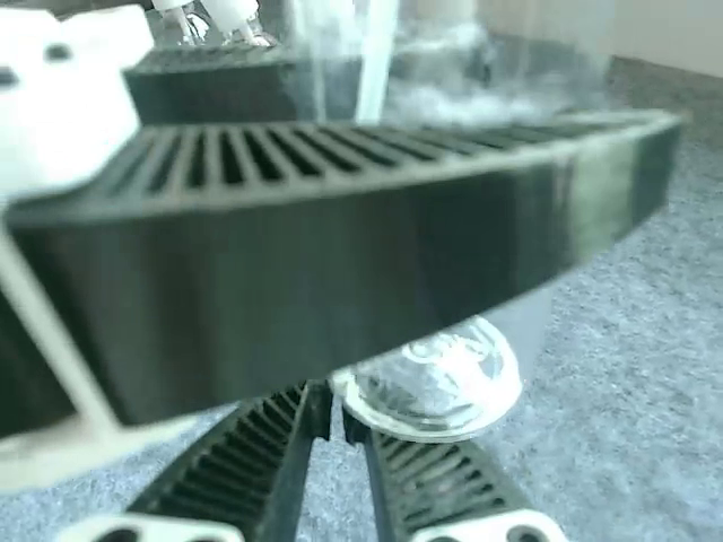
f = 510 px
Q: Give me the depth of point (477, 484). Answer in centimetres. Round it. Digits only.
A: 8
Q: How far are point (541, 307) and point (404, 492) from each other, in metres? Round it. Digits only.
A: 0.18
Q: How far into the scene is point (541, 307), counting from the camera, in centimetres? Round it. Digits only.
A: 25
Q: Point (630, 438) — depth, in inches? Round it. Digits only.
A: 8
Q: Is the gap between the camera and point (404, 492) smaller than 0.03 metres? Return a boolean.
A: False
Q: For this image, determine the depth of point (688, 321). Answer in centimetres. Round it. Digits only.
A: 23
